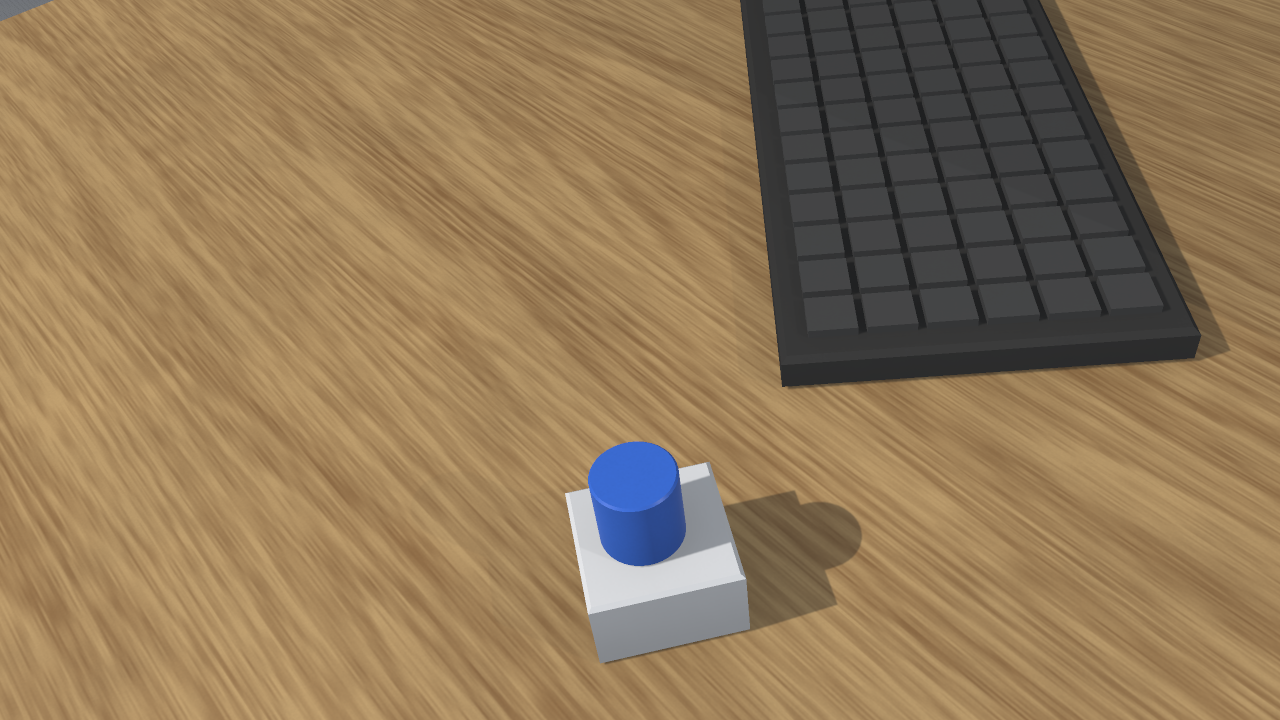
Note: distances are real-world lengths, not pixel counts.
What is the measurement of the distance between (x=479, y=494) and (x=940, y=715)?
152 mm

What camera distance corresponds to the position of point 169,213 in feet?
1.636

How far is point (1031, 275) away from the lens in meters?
0.393

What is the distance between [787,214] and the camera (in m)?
0.430

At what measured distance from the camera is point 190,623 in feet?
1.137

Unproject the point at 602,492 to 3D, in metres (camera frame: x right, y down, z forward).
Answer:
(-0.009, 0.034, 0.300)

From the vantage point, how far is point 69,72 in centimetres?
59.8

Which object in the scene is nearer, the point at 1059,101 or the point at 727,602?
the point at 727,602

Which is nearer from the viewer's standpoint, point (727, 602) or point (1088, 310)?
point (727, 602)

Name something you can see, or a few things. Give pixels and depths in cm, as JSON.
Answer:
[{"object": "block", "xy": [667, 587], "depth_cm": 30.6}]

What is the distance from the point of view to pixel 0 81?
599mm

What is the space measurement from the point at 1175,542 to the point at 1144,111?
21.6 centimetres

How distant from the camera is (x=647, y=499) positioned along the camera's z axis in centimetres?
29.7

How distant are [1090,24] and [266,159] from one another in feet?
1.210

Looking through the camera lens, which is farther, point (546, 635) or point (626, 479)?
point (546, 635)

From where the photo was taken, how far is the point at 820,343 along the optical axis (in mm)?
381

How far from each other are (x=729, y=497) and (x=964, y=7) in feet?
0.902

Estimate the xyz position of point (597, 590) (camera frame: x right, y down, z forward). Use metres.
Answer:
(-0.011, 0.060, 0.308)
